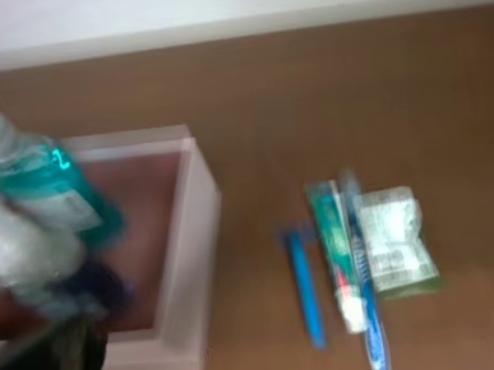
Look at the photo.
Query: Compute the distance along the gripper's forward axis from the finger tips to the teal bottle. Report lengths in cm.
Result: 24 centimeters
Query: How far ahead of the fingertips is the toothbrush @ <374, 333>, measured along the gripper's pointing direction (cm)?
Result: 18 centimeters
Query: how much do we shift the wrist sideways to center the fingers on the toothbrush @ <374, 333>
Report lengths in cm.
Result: Right 7 centimeters
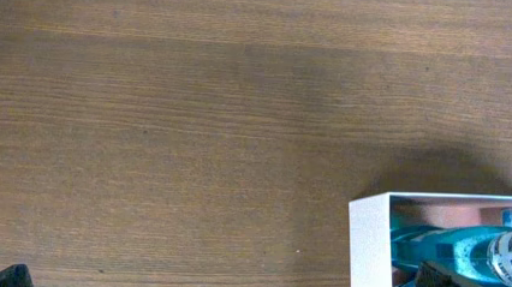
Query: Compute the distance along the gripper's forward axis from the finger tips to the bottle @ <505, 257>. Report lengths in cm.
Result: 10 centimeters
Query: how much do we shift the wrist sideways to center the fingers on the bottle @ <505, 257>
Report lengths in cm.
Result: Right 16 centimeters
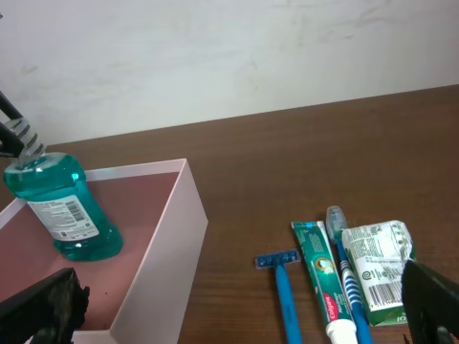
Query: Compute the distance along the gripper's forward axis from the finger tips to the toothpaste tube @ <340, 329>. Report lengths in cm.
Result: 8 centimeters
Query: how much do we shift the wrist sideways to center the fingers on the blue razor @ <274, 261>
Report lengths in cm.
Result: Right 4 centimeters
